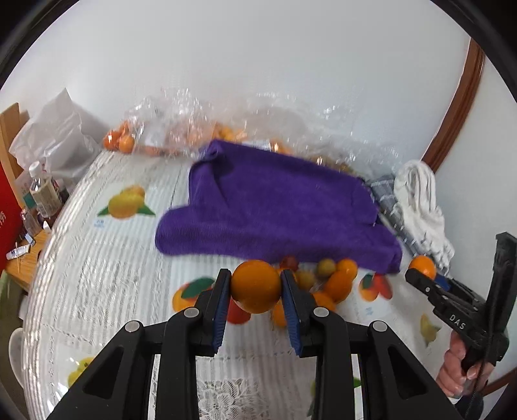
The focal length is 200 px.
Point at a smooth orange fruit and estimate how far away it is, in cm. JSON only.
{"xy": [255, 288], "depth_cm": 10.4}
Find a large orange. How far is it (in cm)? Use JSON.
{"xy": [338, 286], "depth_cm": 20.5}
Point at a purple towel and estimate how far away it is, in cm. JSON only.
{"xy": [259, 204], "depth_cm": 29.8}
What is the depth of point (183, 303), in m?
0.180
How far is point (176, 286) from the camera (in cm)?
18.9
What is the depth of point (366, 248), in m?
0.257
